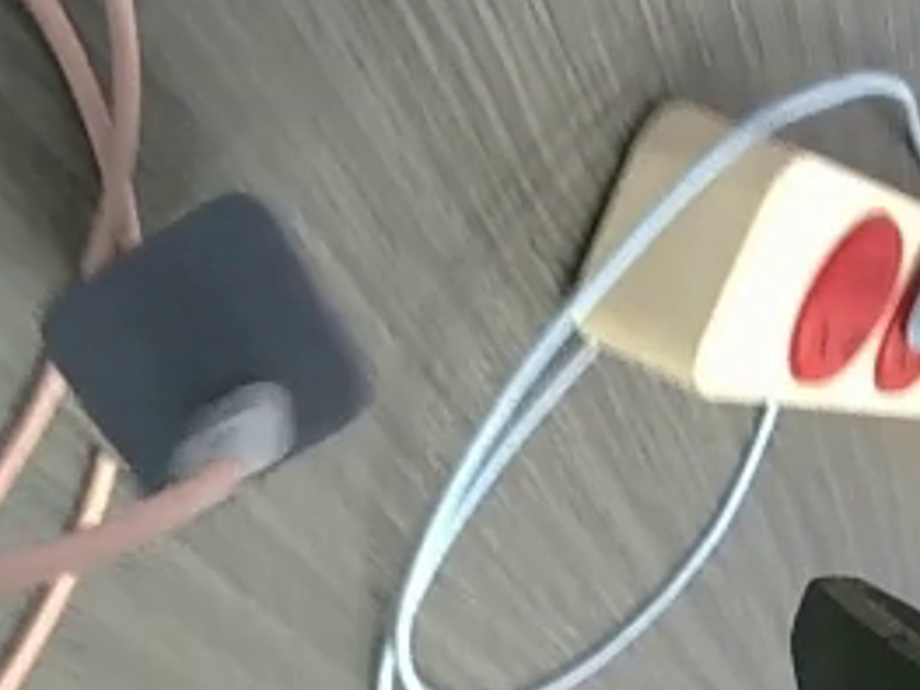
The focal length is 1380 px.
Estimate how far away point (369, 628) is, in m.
0.267
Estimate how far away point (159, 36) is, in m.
0.167
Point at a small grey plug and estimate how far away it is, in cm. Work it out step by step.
Pixel: (239, 429)
Edges: (188, 432), (293, 427)
Span in the image = sqrt((293 - 188)**2 + (432 - 427)**2) = 105 px
True span ~ 1.1 cm
Depth = focal length * true span / span in the image = 1380 * 1.1 / 105 = 14.5 cm
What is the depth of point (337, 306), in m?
0.214
